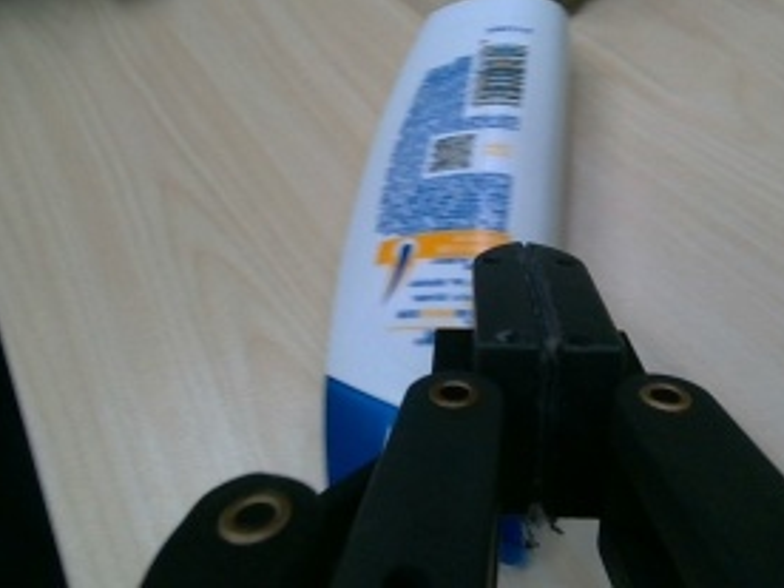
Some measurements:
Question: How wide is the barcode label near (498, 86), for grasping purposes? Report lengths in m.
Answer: ~0.014 m

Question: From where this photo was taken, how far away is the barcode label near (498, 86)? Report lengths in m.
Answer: ~0.178 m

